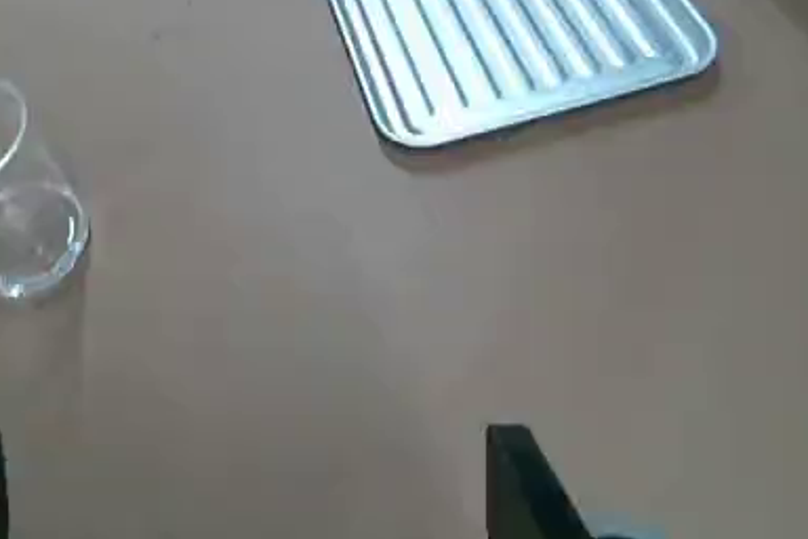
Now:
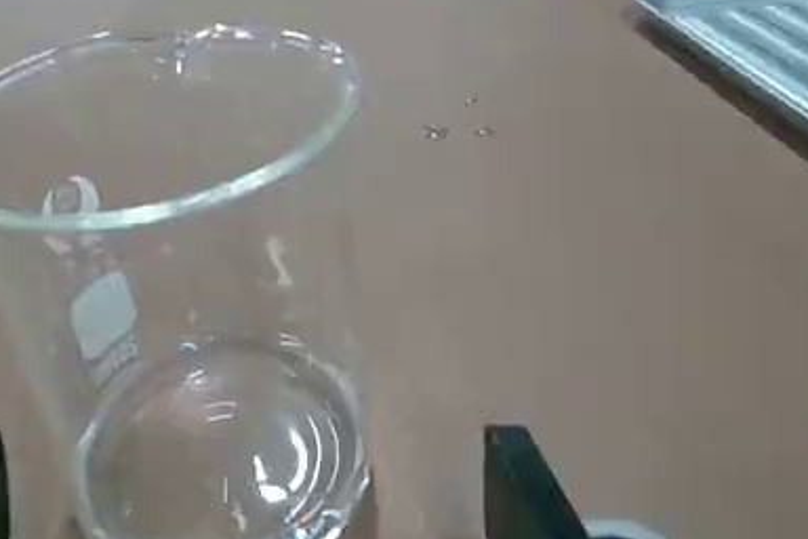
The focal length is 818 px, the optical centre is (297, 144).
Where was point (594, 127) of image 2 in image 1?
[247, 24]
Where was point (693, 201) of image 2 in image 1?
[275, 80]
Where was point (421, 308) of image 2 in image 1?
[127, 157]
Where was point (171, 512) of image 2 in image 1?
[9, 265]
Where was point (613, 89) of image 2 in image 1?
out of view
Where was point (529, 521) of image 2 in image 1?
on the gripper
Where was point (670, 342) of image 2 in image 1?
[230, 167]
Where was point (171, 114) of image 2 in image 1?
out of view
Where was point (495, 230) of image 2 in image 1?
[173, 106]
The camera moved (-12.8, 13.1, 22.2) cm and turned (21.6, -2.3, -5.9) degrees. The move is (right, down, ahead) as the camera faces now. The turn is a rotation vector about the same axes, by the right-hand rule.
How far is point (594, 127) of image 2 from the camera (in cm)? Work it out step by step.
Same point in image 1: (247, 24)
Lens distortion: small
Without the rotation = (247, 24) rotated by (-21.6, 2.3, 5.9) degrees = (276, 333)
Shift in x = 276 − 594 = -318 px
Pixels from centre = 276 − 297 = -21 px
Depth = (focal length × move right − pixels from centre × move ahead) / shift = (818 × (-12.8) − (-21) × 22.2) / (-318) = (-10470.4 − (-466.2)) / (-318) = -10004.2 / (-318) = 31.5 cm
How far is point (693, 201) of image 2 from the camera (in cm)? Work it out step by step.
Same point in image 1: (275, 80)
Lens distortion: small
Without the rotation = (275, 80) rotated by (-21.6, 2.3, 5.9) degrees = (298, 395)
Shift in x = 298 − 693 = -395 px
Pixels from centre = 298 − 297 = 1 px
Depth = (focal length × move right − pixels from centre × move ahead) / shift = (818 × (-12.8) − 1 × 22.2) / (-395) = (-10470.4 − 22.2) / (-395) = -10492.6 / (-395) = 26.6 cm
